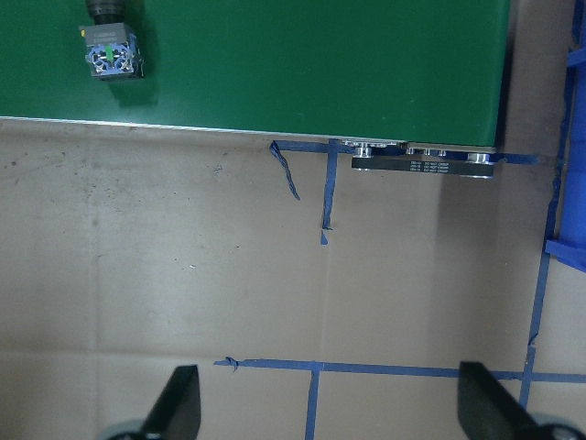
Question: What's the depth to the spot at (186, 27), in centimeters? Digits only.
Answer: 36.1

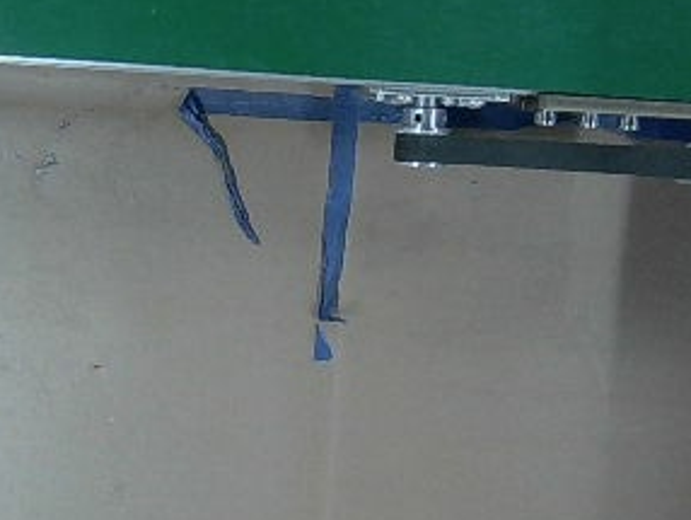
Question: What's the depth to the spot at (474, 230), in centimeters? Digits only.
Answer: 46.1

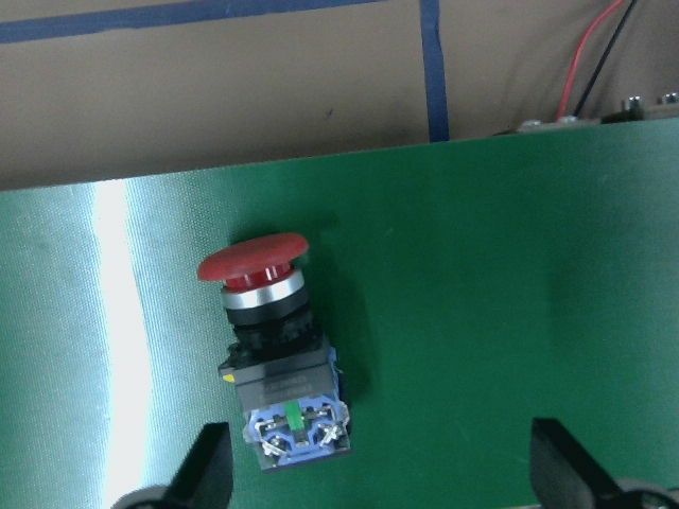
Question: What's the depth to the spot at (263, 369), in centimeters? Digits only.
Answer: 17.0

